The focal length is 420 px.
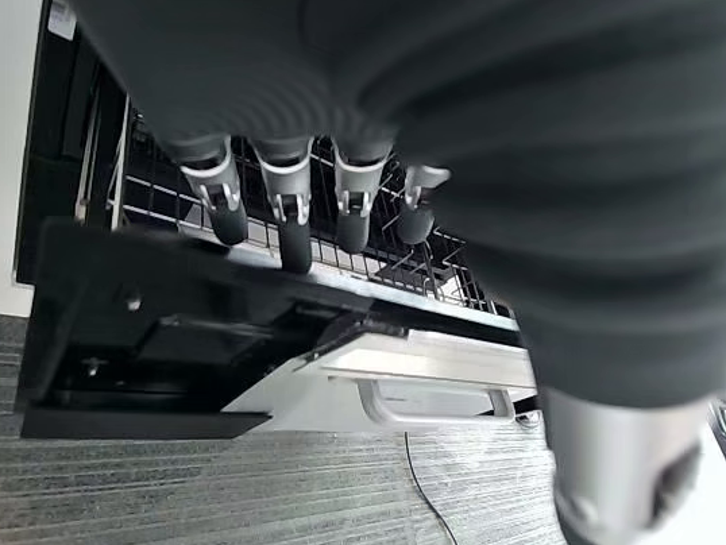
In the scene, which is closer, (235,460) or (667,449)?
(667,449)

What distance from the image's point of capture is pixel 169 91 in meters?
0.077

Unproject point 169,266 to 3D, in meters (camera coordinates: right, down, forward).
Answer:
(-0.071, -0.002, 0.152)

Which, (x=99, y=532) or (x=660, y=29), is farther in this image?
(x=99, y=532)

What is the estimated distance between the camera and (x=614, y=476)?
0.083m

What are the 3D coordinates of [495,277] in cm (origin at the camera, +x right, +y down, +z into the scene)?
(2.3, 0.1, 7.5)

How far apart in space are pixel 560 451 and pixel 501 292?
4.1 centimetres

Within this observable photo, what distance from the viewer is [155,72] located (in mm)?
72

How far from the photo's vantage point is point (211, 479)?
0.619 meters

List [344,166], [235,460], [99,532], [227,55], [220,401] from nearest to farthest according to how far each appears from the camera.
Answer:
1. [227,55]
2. [344,166]
3. [220,401]
4. [99,532]
5. [235,460]

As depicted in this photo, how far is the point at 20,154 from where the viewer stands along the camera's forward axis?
1.210 ft

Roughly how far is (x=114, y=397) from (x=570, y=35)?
313mm

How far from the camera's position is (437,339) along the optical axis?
226mm

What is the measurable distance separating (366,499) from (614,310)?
2.730 feet

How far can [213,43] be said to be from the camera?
0.219 ft

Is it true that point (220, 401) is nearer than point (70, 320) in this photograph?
No

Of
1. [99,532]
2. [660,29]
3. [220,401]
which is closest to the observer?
[660,29]

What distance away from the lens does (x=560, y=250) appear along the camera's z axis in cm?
6.3

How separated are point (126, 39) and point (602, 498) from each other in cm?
12.1

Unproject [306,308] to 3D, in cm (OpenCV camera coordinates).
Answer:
(-2.6, 1.7, 19.4)

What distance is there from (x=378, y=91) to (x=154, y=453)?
2.205 feet

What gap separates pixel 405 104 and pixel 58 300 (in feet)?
0.531

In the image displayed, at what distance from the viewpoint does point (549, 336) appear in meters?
0.072
